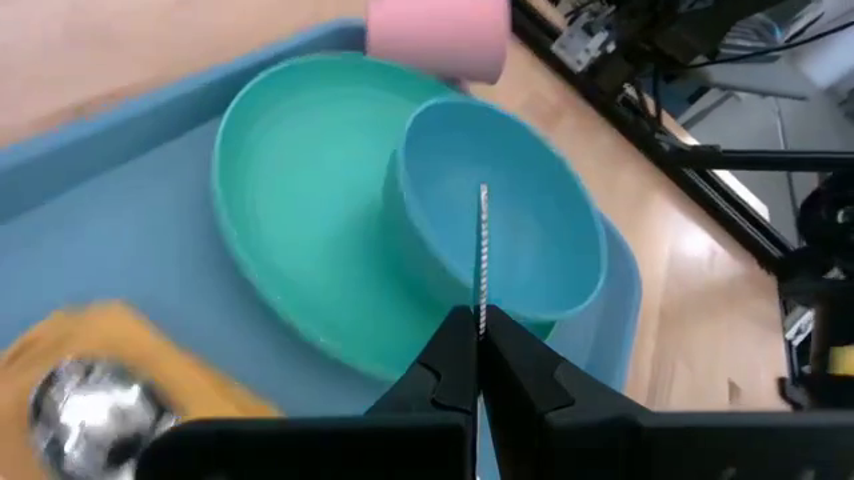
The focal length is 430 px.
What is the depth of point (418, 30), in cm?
33.6
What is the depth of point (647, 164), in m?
0.596
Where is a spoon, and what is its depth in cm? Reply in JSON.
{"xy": [102, 412], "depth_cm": 17.3}
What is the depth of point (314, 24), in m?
0.401
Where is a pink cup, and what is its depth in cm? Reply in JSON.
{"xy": [443, 38], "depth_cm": 33.5}
